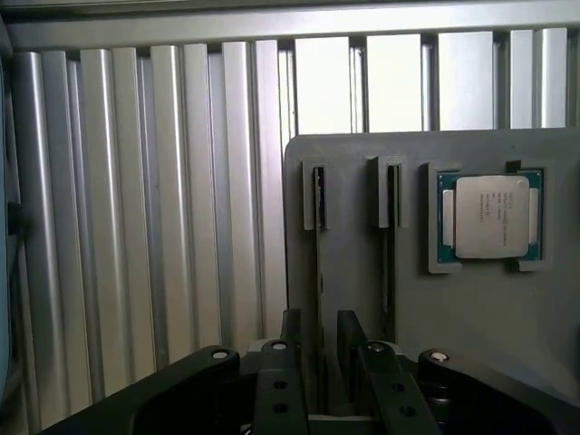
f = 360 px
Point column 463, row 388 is 11.4 centimetres above the work surface.
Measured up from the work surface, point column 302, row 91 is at 0.0 centimetres.
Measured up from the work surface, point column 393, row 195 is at 3.3 centimetres.
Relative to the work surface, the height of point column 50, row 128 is 0.0 centimetres.
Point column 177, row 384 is 12.1 centimetres above the work surface.
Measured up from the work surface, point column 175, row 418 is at 12.2 centimetres.
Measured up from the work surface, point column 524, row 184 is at 2.3 centimetres.
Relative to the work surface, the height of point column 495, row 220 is 2.3 centimetres.
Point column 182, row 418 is 12.0 centimetres above the work surface.
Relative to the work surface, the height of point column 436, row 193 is 2.0 centimetres.
